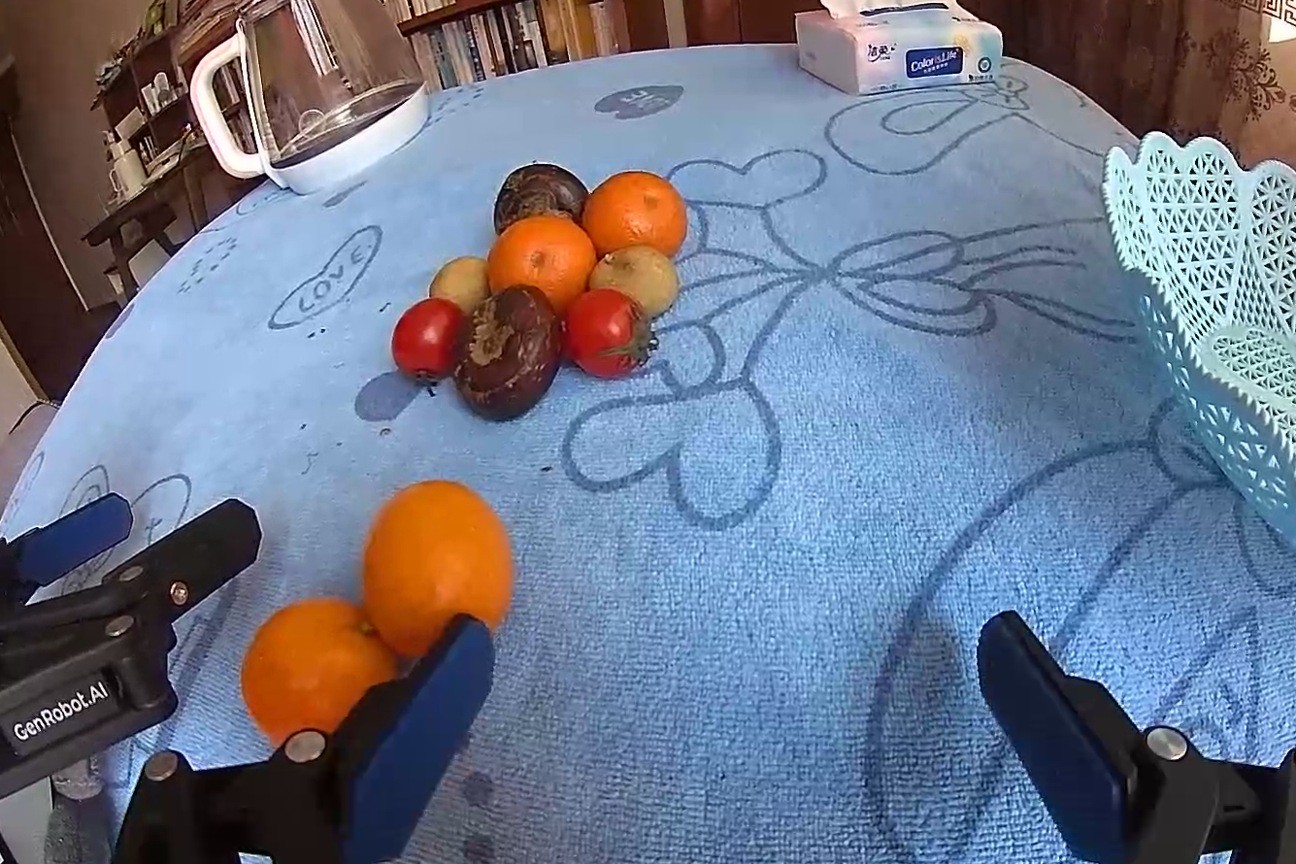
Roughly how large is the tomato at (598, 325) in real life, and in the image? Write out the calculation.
Actual size ≈ 2.8 cm
Opposite edges: (574, 301), (639, 366)
Apparent size = √((639 - 574)² + (366 - 301)²) = 92 px
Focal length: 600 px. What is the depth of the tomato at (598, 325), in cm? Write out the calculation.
Depth = focal length × actual size / apparent size = 600 × 2.8 / 92 = 18.3 cm
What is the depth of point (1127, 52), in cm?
62.8
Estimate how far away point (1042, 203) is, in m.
0.23
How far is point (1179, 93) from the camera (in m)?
0.61
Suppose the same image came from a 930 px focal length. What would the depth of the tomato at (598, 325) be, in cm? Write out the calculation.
Depth = focal length × actual size / apparent size = 930 × 2.8 / 92 = 28.3 cm
